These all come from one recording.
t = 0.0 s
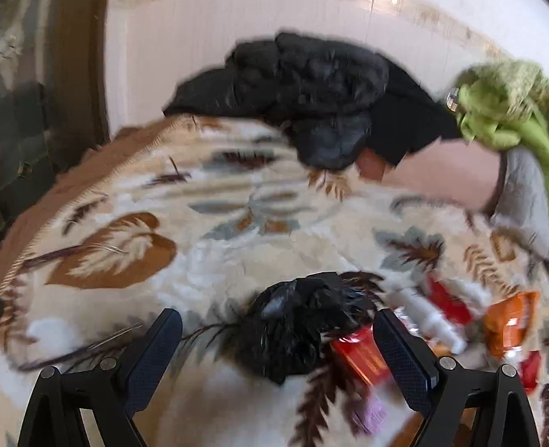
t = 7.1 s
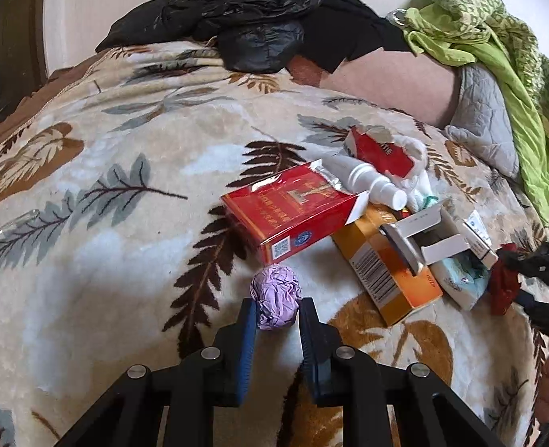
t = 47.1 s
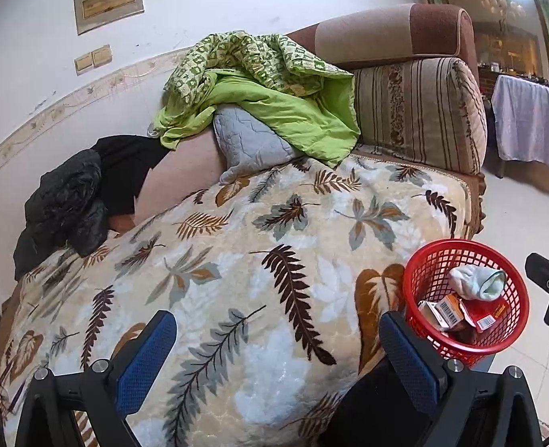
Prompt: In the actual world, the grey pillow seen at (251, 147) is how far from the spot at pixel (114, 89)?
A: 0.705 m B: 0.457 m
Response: A

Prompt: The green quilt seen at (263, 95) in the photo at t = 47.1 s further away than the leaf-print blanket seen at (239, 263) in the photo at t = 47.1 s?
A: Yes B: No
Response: A

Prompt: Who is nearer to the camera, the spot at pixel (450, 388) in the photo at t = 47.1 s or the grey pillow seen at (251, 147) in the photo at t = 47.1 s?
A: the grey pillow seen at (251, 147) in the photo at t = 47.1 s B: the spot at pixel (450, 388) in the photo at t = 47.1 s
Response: B

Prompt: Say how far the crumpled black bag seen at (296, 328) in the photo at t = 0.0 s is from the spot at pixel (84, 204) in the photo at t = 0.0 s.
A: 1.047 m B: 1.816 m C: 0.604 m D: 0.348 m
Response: D

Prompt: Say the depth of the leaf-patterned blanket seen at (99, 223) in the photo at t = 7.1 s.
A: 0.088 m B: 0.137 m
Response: B

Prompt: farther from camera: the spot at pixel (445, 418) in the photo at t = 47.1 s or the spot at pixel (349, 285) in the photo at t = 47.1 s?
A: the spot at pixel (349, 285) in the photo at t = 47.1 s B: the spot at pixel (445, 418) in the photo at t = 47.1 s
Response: A

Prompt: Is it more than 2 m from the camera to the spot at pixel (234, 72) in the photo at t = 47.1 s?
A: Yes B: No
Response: B

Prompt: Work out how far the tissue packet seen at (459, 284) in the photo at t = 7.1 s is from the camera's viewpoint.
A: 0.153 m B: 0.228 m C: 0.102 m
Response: A

